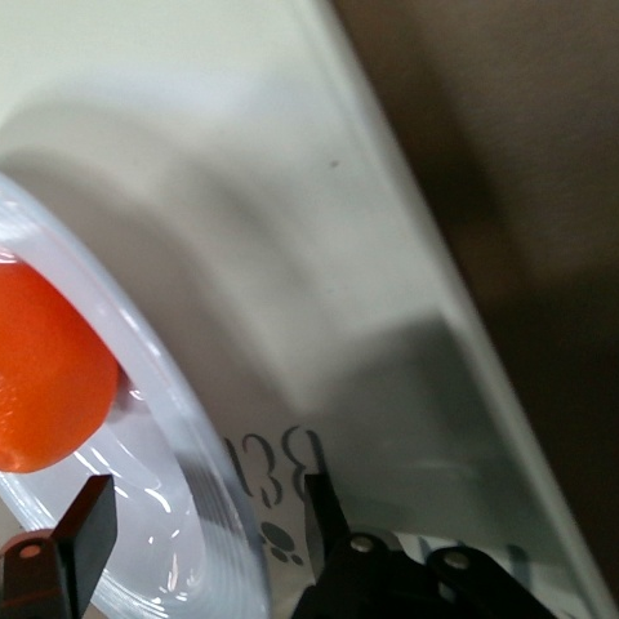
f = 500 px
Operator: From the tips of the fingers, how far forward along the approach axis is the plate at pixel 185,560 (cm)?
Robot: 2 centimetres.
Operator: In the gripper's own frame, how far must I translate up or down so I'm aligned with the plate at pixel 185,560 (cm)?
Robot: Down by 4 centimetres.
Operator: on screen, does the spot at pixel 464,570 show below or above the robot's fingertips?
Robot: Below.
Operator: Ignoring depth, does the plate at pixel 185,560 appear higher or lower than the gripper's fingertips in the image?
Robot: Lower.
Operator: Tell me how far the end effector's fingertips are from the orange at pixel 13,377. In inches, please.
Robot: 3 inches.
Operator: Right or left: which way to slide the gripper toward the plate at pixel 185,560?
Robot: Left.
